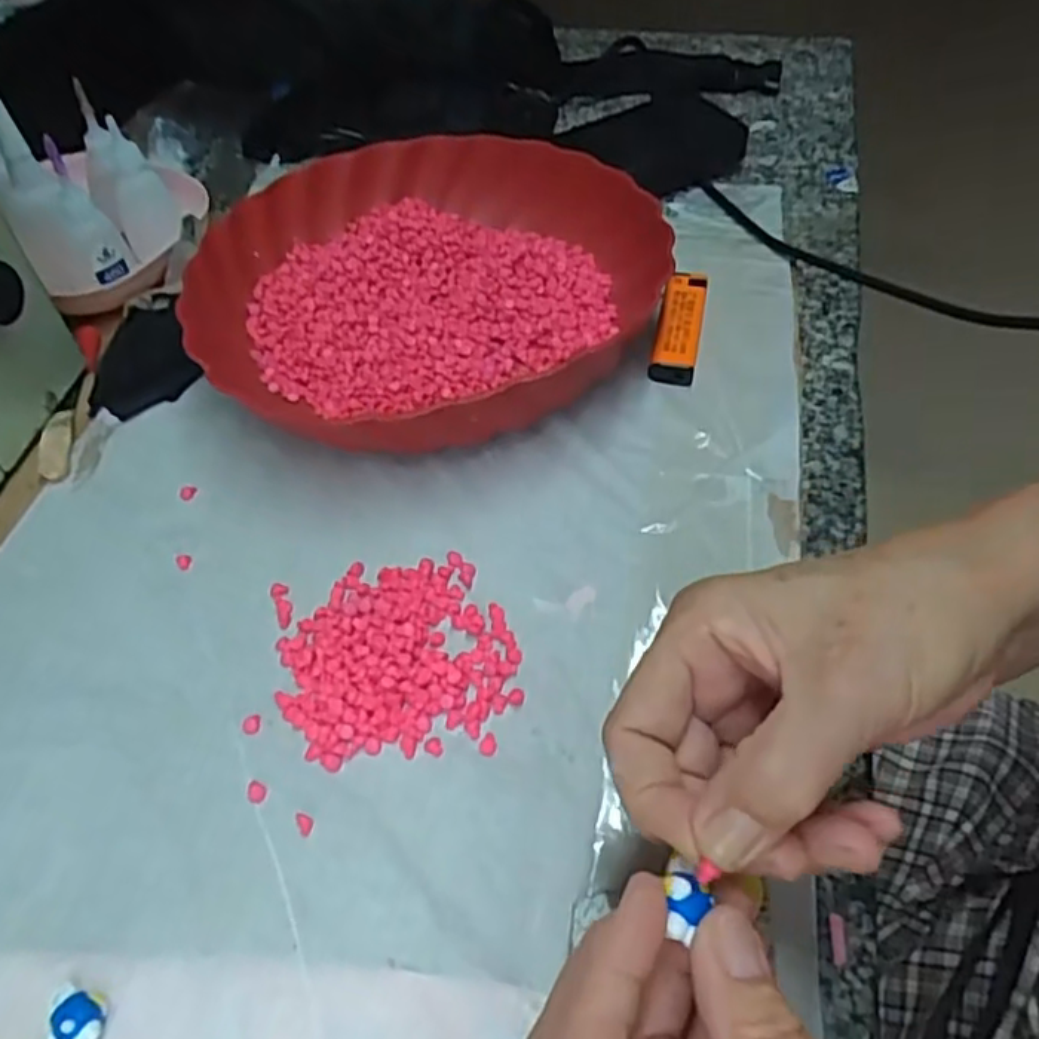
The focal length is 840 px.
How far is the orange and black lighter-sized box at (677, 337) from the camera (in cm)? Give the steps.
Edge pixels: (690, 273), (667, 384)
Real size ≈ 5.9 cm
Apparent size = √((690 - 667)² + (384 - 273)²) = 113 px
Depth = focal length × real size / apparent size = 840 × 5.9 / 113 = 43.9 cm
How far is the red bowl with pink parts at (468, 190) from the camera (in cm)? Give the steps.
Edge pixels: (181, 286), (664, 286)
Real size ≈ 25.6 cm
Apparent size = 664 - 181 = 483 px
Depth = focal length × real size / apparent size = 840 × 25.6 / 483 = 44.5 cm
